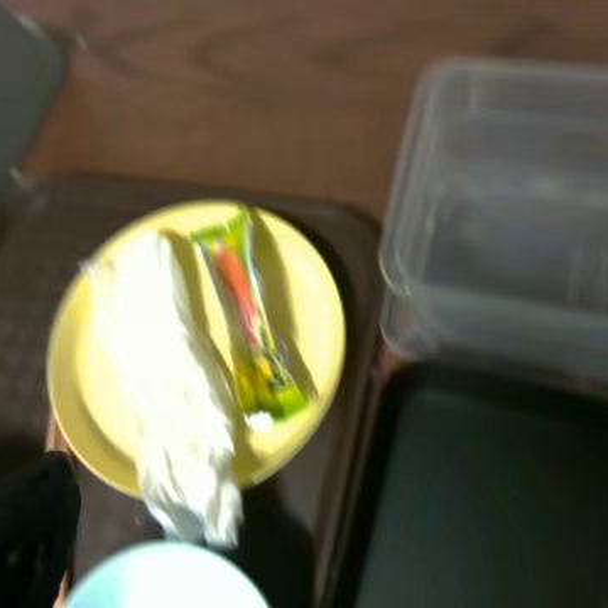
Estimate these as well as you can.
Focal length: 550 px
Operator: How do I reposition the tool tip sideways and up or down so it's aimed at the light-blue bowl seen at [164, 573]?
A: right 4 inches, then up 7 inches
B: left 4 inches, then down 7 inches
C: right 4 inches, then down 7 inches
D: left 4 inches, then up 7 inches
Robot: B: left 4 inches, then down 7 inches
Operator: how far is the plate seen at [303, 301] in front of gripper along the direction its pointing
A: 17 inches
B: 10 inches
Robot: B: 10 inches
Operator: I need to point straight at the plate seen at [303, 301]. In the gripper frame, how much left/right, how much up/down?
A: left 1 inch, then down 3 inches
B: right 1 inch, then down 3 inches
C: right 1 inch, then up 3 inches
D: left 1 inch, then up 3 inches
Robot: A: left 1 inch, then down 3 inches
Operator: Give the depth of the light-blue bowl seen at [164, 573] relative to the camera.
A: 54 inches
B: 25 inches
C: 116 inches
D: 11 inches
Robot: D: 11 inches
